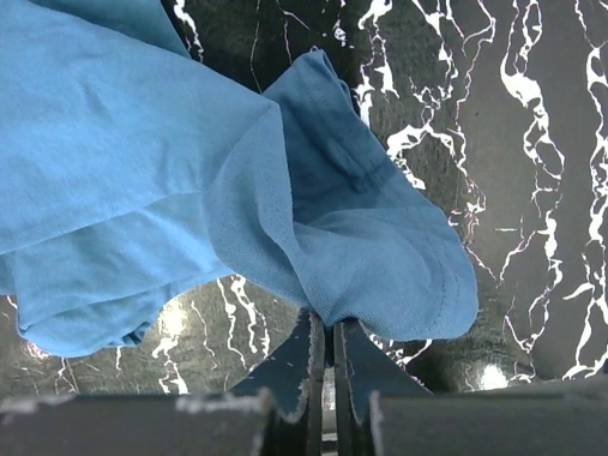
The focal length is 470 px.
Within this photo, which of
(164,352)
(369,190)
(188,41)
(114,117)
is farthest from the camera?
(164,352)

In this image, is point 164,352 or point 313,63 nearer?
point 313,63

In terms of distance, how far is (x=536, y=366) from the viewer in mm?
359

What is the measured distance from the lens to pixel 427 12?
0.910 feet

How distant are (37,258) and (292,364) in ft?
0.726

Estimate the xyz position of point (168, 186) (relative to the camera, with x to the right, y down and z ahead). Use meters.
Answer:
(-0.070, -0.021, 0.250)

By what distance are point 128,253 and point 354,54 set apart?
17.7 centimetres

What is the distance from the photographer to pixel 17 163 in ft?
0.809

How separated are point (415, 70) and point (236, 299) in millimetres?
195

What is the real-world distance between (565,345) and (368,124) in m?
0.235

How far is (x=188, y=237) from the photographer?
0.278m

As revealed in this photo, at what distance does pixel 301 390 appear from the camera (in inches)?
3.16

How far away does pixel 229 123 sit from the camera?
0.234 metres

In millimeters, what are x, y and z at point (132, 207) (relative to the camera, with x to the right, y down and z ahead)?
(-90, -11, 255)

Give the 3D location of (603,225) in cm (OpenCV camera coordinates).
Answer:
(21.4, -0.2, 32.0)

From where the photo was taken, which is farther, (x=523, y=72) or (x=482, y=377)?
(x=482, y=377)

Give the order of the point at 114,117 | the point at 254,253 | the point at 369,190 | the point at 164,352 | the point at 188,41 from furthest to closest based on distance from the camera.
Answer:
the point at 164,352, the point at 188,41, the point at 369,190, the point at 114,117, the point at 254,253

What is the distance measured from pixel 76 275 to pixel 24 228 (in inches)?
1.41

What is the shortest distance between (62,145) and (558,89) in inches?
11.42

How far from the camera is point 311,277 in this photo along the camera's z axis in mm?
137

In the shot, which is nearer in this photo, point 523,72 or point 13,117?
point 13,117

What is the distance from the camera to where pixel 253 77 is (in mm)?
290

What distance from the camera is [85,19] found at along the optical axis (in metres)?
0.241
